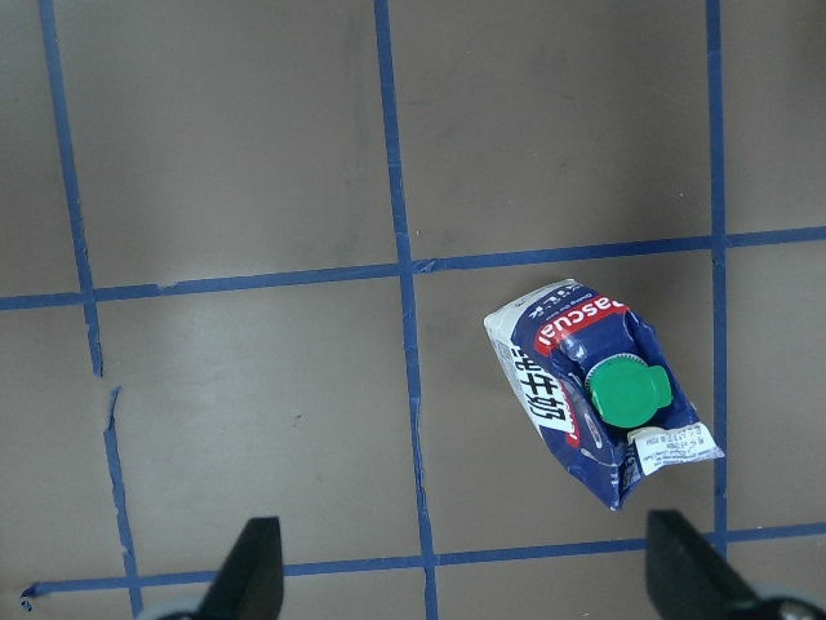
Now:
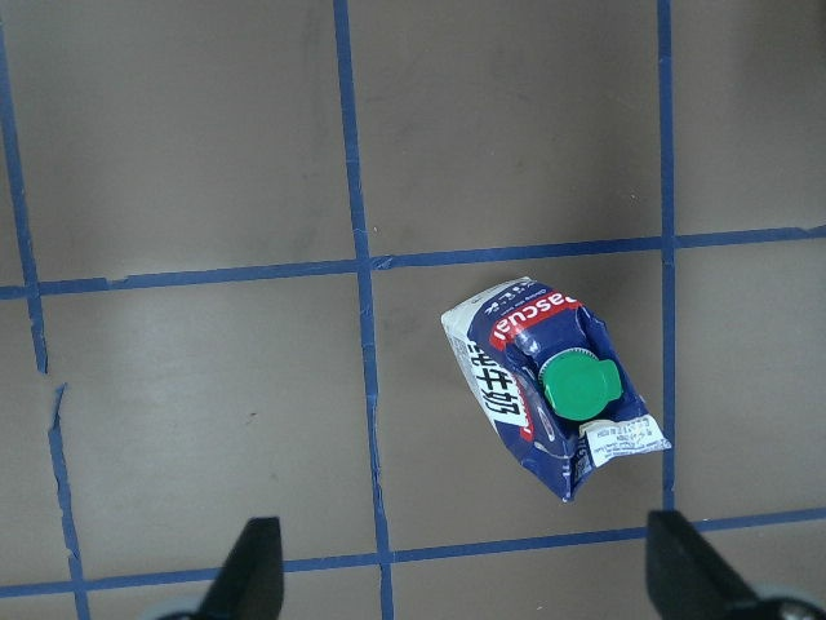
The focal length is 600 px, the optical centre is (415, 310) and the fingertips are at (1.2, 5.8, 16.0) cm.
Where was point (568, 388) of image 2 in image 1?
[616, 394]
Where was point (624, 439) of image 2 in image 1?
[674, 447]
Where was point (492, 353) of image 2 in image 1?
[537, 358]
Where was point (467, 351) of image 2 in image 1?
[511, 356]
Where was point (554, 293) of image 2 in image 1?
[600, 297]
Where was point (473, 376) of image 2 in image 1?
[517, 380]
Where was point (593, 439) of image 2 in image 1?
[641, 447]
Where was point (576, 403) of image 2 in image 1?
[624, 410]
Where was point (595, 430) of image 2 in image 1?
[644, 438]
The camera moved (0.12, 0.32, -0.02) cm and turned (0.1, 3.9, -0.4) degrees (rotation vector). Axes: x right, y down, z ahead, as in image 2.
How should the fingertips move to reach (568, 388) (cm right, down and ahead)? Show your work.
Match in image 1: (616, 394)
Lens distortion: small
With the camera's turn undone = (616, 394) rotated by (-0.1, -3.9, 0.4) degrees = (571, 395)
Shift in y = 395 − 388 = 7 px, too small to triangulate
Depth by eye ≈ 28.0 cm
Right of the camera = (x − centre x) × depth ÷ focal length = (568 − 415) × 28.0 ÷ 600 = 7.1 cm
Down from the camera = (y − centre y) × depth ÷ focal length = (388 − 310) × 28.0 ÷ 600 = 3.6 cm
From the fingertips = (right, down, depth) − fingertips = (7.1, 3.6, 28.0) − (1.2, 5.8, 16.0) = (5.9, -2.2, 12.0) cm
Between the fingers? no
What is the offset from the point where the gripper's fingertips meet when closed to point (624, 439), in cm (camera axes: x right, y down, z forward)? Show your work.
Match in image 1: (674, 447)
Lens distortion: small
With the camera's turn undone = (674, 447) rotated by (-0.1, -3.9, 0.4) degrees = (626, 446)
Shift in y = 446 − 439 = 7 px, too small to triangulate
Depth by eye ≈ 27.7 cm
Right of the camera = (x − centre x) × depth ÷ focal length = (624 − 415) × 27.7 ÷ 600 = 9.6 cm
Down from the camera = (y − centre y) × depth ÷ focal length = (439 − 310) × 27.7 ÷ 600 = 6.0 cm
From the fingertips = (right, down, depth) − fingertips = (9.6, 6.0, 27.7) − (1.2, 5.8, 16.0) = (8.4, 0.2, 11.7) cm
Between the fingers? no
